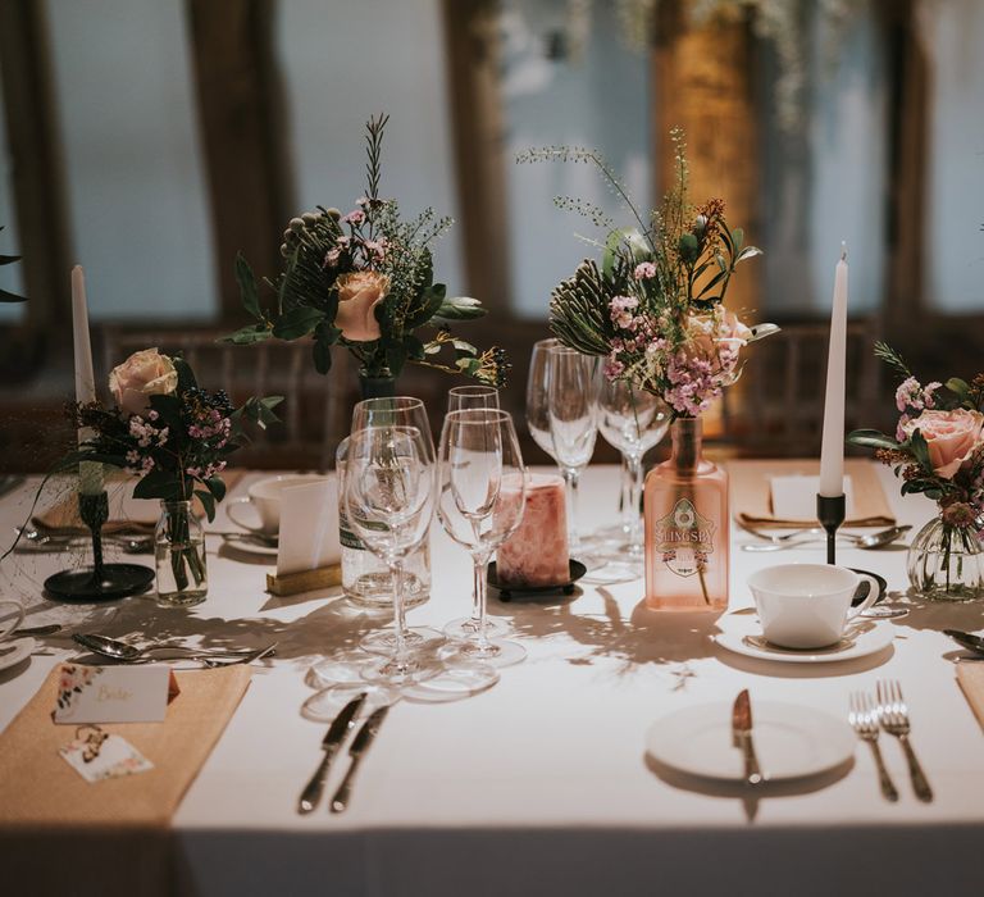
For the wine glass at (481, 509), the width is 0.08 m.
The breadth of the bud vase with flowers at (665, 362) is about 0.20 m.
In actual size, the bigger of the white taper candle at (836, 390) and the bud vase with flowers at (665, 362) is the bud vase with flowers.
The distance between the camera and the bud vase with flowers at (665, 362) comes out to 1.92 m.
